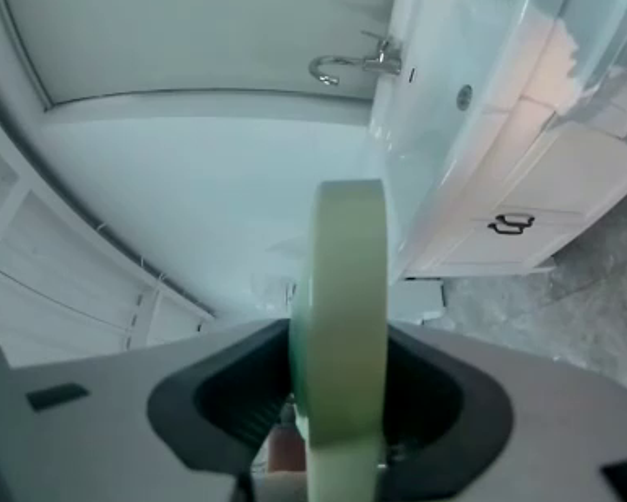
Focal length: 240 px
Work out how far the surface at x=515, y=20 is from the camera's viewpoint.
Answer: 14.2cm
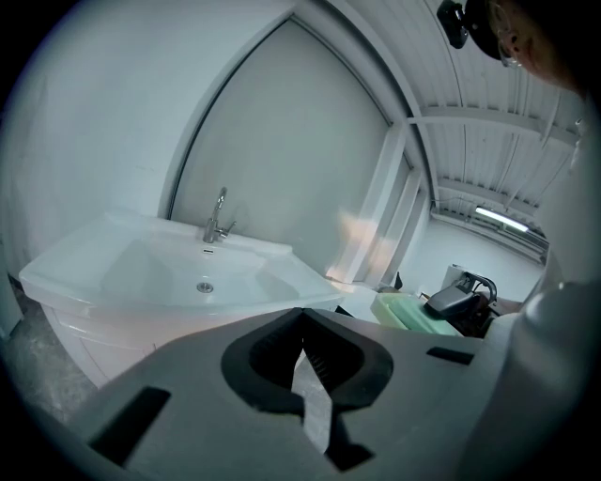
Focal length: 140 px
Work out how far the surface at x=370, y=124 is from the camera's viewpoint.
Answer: 116.4cm
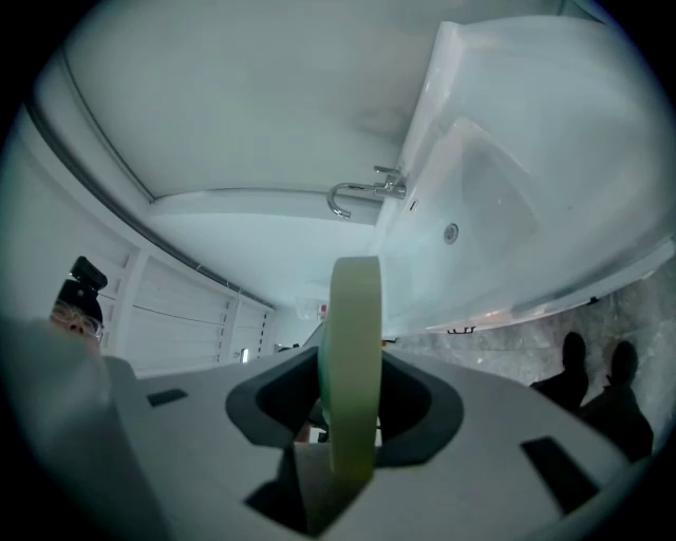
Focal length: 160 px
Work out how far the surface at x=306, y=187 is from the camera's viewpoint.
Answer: 76.4cm
